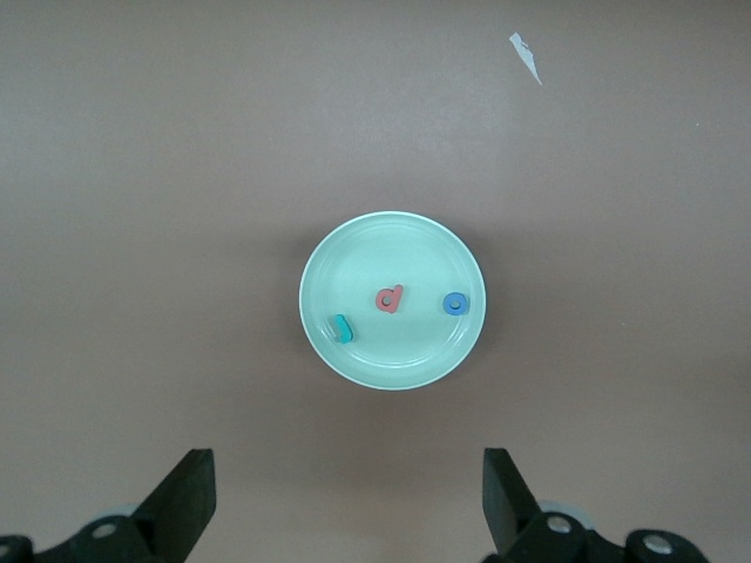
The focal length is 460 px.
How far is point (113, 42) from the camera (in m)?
0.464
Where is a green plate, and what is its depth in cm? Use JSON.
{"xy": [407, 346], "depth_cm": 51.0}
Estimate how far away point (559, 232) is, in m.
0.478
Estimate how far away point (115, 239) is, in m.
0.511
